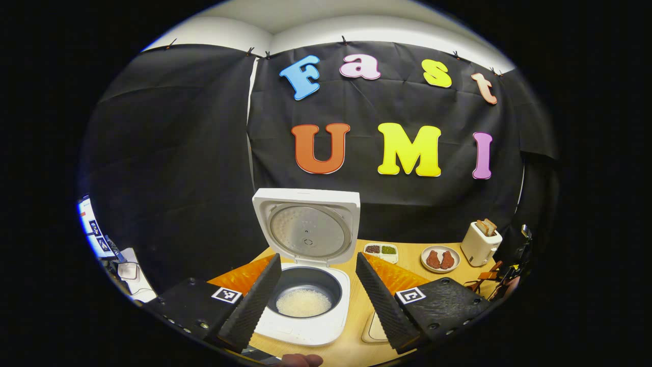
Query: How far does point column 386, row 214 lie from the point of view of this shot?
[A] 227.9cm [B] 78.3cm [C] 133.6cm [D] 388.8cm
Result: [B]
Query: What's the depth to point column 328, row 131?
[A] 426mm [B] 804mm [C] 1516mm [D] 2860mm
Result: [B]
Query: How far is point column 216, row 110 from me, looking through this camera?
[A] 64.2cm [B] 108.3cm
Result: [A]
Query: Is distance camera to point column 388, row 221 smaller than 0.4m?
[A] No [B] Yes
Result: [A]
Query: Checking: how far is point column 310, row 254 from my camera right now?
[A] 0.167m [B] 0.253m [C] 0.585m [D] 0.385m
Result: [D]
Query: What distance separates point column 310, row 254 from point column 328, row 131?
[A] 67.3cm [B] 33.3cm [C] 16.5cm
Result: [A]
